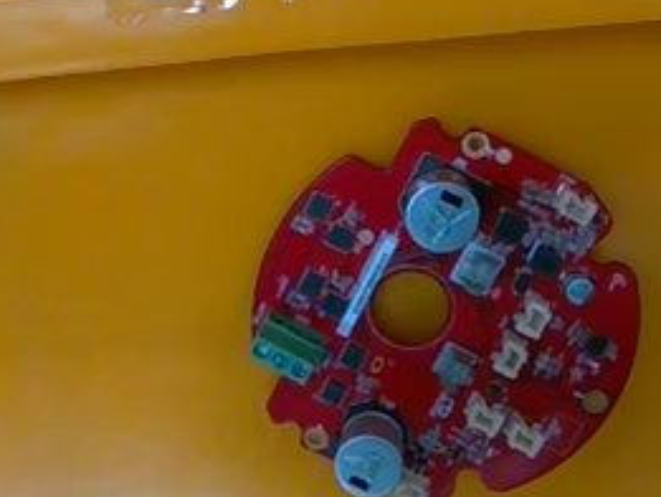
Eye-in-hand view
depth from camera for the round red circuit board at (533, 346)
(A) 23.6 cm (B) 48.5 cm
A

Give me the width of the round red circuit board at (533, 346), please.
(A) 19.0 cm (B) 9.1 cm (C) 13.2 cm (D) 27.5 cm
B

